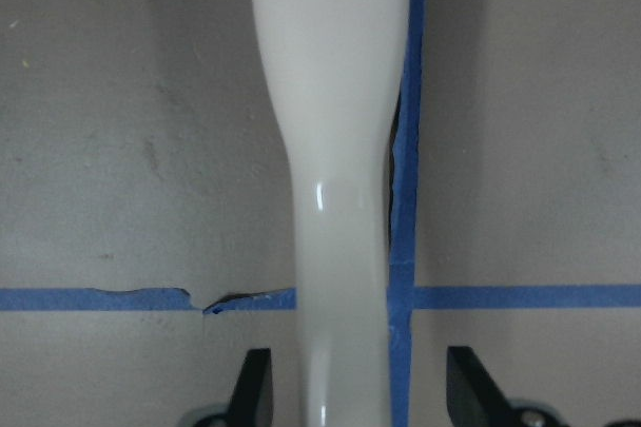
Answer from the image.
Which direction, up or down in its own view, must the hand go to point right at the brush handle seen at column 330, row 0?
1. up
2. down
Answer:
1.
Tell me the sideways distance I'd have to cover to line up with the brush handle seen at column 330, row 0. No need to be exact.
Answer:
Left by 10 millimetres.
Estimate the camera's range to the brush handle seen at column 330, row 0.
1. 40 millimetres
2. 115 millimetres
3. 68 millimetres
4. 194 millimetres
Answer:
2.
